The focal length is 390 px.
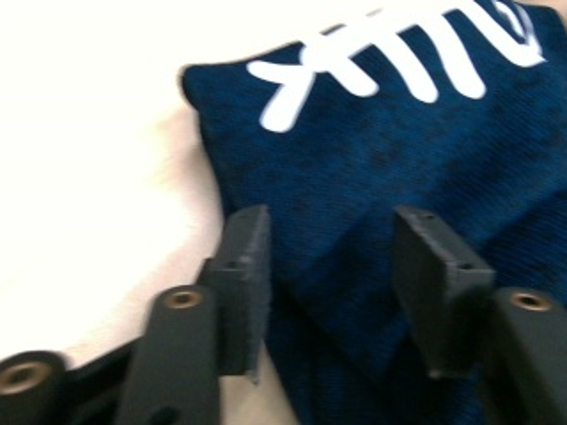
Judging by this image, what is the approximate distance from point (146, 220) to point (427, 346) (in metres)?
0.11

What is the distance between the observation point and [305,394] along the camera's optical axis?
10.6 cm

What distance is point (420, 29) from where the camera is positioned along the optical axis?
0.14 meters

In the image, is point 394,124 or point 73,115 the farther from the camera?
point 73,115

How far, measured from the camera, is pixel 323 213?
0.11 m

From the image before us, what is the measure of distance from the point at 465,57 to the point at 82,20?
17.4cm

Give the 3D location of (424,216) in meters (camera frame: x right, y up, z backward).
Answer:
(0.033, -0.001, -0.090)

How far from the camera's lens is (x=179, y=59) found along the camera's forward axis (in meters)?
0.18

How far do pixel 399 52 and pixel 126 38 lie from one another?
0.428 ft

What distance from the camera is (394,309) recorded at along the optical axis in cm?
10.2

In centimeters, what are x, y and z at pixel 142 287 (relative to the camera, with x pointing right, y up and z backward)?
(-5.0, -2.7, -14.0)

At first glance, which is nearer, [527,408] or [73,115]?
[527,408]

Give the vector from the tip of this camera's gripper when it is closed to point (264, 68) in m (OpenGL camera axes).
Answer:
(-0.020, 0.053, -0.007)

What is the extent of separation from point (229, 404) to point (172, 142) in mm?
105

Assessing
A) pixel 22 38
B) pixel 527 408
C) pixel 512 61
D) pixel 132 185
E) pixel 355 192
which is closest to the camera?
pixel 527 408

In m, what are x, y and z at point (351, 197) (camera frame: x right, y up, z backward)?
(0.019, 0.004, -0.107)

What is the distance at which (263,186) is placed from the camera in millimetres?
110

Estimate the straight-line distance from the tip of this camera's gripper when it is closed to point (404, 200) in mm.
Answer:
25

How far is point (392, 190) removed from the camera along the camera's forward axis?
0.11 meters

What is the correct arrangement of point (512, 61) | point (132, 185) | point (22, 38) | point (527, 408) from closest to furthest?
point (527, 408) < point (512, 61) < point (132, 185) < point (22, 38)

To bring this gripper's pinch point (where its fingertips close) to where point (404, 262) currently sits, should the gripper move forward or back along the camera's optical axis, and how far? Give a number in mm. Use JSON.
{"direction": "back", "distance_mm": 23}

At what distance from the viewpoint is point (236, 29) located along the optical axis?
19.9 centimetres

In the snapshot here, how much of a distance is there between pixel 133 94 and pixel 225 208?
71 millimetres

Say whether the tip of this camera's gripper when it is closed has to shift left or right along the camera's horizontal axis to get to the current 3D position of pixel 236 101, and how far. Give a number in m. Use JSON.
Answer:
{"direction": "left", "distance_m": 0.028}

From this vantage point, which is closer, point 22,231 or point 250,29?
point 22,231

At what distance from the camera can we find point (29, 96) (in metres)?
0.17

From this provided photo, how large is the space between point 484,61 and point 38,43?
0.19 meters
